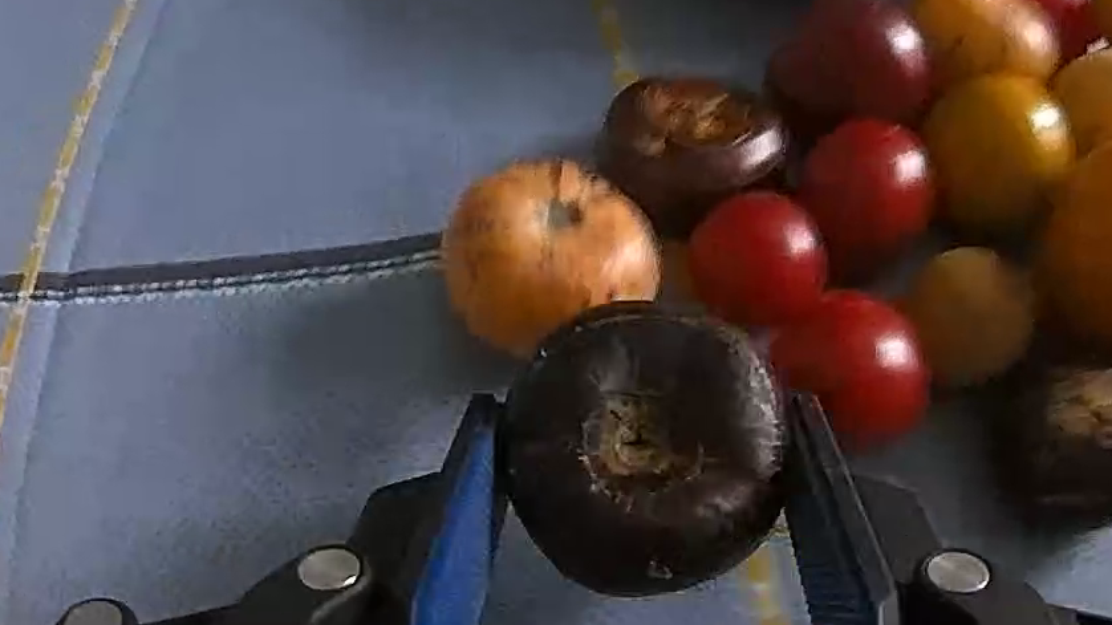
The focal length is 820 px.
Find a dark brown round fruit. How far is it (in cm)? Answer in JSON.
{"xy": [638, 446], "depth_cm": 10.9}
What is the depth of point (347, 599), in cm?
7.2
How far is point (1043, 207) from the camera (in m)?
0.167
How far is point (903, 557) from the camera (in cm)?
8.1
